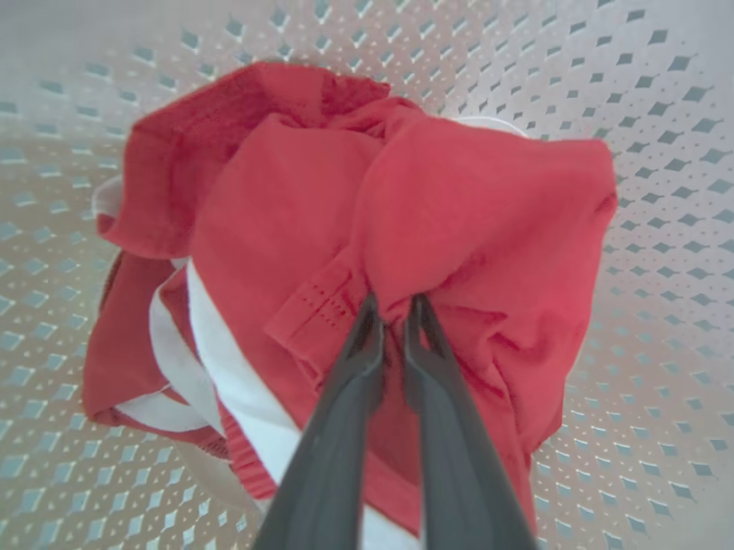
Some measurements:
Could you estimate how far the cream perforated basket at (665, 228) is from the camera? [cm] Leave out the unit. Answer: 15.6
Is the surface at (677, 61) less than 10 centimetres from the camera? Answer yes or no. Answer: no
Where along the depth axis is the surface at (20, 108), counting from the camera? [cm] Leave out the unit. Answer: 11.8
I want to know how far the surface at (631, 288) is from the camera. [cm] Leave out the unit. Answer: 17.6
